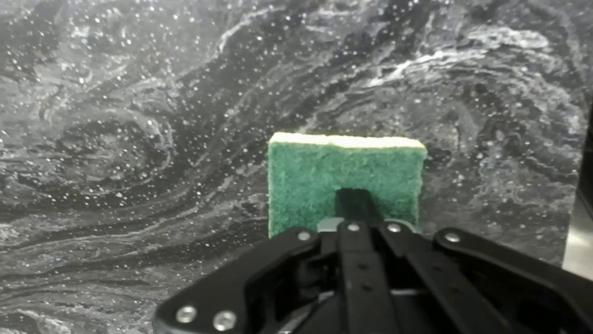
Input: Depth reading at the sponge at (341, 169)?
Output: roughly 16.3 cm
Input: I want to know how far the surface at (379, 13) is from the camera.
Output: roughly 14.8 cm
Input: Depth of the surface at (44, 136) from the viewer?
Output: roughly 18.5 cm
